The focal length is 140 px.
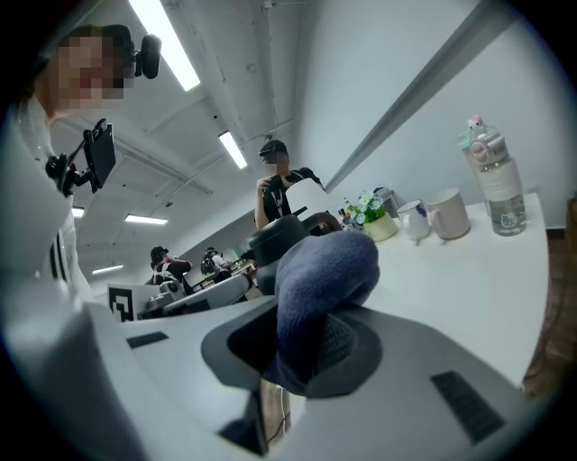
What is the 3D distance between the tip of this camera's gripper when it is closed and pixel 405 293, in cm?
22.8

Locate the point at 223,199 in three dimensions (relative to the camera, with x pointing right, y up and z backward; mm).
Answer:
(-2231, 940, -4039)

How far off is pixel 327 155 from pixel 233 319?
2.917m

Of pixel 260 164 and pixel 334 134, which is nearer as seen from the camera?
pixel 334 134

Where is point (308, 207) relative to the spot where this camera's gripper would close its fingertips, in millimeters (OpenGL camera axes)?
(76, 144, -468)

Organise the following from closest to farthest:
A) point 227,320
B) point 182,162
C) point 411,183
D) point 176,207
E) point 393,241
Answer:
point 227,320, point 393,241, point 411,183, point 182,162, point 176,207

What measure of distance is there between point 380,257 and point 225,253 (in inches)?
190.41

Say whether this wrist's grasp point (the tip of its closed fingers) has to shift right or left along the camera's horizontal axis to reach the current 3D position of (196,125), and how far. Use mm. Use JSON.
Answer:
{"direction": "left", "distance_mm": 1759}

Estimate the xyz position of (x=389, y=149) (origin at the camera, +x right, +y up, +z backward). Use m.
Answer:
(1.204, 0.988, -1.355)

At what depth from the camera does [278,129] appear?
268.9 cm

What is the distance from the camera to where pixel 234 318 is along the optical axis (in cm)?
6.5

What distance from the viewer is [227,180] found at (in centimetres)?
396.4

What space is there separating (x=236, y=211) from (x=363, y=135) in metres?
3.886

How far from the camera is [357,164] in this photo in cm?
204.9

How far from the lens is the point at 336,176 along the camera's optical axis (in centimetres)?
269.9

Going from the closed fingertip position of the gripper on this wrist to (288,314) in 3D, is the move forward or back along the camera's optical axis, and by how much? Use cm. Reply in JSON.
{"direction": "back", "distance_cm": 3.2}

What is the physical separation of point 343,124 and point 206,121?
239.8 centimetres

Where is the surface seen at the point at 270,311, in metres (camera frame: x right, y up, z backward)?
(-0.014, -0.054, -0.080)

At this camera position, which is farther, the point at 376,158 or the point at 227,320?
the point at 376,158

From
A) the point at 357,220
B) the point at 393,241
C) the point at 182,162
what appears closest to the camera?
the point at 393,241

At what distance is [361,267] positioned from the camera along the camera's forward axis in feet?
0.259

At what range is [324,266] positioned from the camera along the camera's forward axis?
81 mm

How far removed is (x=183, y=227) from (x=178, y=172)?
1.988m

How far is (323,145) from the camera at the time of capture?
7.785 feet

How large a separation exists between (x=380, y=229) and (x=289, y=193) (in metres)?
0.402

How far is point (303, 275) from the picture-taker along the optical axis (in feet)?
0.268

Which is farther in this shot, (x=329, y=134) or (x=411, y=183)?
(x=329, y=134)
